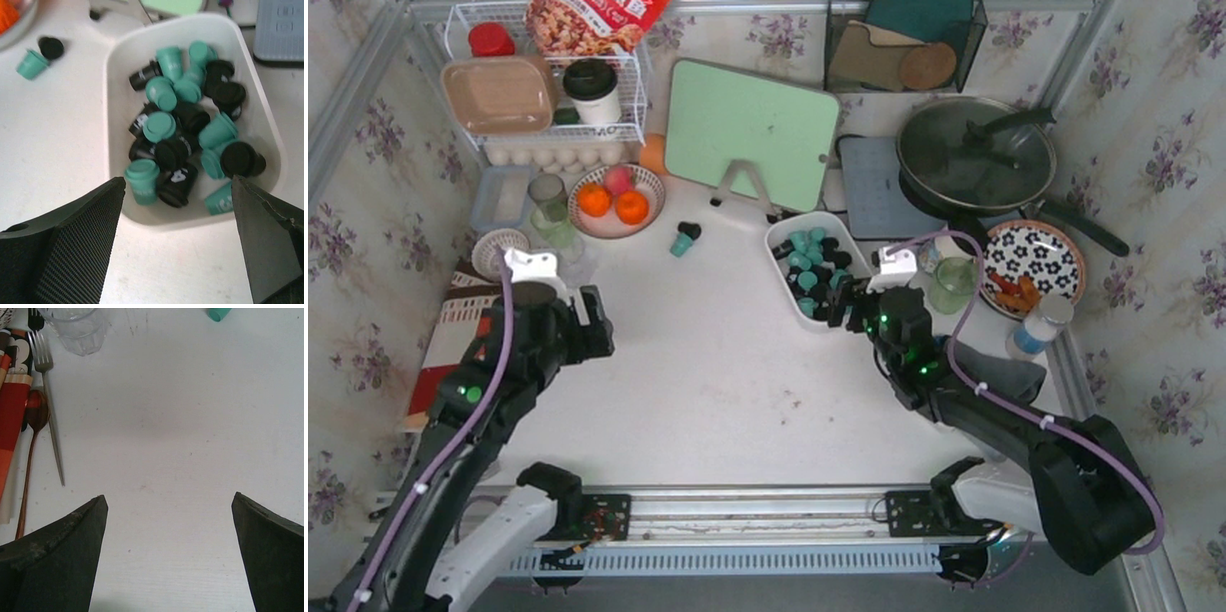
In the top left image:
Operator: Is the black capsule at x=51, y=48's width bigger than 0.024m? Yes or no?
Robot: Yes.
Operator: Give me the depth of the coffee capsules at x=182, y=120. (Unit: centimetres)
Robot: Somewhere near 27.9cm.
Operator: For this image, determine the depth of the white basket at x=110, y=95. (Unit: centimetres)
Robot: Its depth is about 28.0cm.
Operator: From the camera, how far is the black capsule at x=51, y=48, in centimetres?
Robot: Its depth is about 39.2cm.
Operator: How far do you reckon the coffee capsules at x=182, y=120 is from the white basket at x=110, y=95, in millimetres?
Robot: About 86mm apart.
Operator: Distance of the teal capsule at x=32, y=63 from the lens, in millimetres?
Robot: Roughly 383mm.
